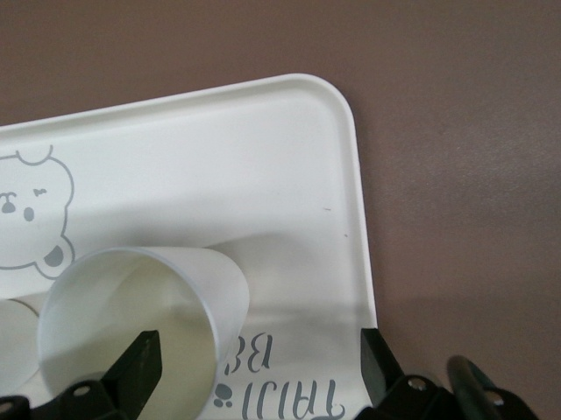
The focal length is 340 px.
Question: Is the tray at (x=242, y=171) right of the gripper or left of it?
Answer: left

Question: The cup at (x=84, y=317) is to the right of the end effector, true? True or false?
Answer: false

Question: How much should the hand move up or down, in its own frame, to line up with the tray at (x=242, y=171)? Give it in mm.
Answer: up by 79 mm

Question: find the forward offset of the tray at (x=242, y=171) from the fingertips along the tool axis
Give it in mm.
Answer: 52 mm

